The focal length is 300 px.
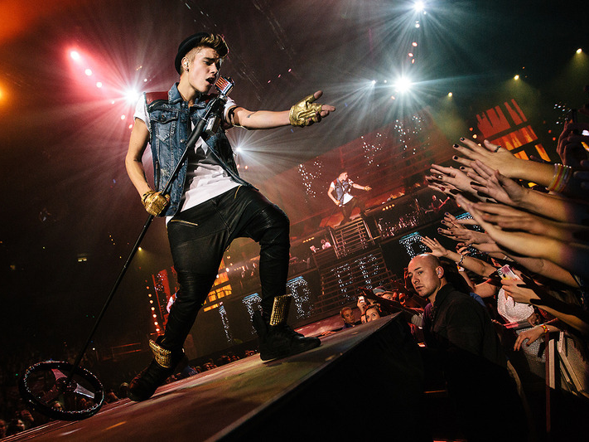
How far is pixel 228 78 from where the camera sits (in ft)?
7.16

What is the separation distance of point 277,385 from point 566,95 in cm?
1945

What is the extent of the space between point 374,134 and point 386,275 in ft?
28.4

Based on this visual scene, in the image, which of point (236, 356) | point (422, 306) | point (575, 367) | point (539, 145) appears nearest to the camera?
point (575, 367)

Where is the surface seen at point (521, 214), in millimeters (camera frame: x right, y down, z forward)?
(1339, -39, 1820)

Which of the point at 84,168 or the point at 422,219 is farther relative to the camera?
the point at 422,219

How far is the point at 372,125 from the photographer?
706 inches

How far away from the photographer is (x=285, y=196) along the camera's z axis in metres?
19.4

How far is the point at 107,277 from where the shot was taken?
488 inches

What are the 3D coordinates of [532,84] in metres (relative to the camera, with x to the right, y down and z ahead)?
(11.56, -6.66, 15.02)

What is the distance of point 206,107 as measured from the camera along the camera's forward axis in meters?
2.20

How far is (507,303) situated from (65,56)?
967 centimetres

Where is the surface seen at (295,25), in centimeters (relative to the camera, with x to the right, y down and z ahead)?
(2, -644, 995)

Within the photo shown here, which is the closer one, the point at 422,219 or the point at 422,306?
the point at 422,306

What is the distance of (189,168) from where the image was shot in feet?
6.98

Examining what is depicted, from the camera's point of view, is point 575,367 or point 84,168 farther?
point 84,168

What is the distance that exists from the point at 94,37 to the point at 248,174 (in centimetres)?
1371

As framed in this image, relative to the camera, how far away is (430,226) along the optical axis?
494 inches

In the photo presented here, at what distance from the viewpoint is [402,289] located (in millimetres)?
6123

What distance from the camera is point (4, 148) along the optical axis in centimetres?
687

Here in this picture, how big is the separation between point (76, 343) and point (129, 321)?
2.67 m

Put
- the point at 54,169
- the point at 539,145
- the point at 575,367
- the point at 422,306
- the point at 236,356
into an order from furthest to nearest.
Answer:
the point at 539,145 > the point at 236,356 > the point at 54,169 > the point at 422,306 > the point at 575,367

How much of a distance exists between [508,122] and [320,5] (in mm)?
11533
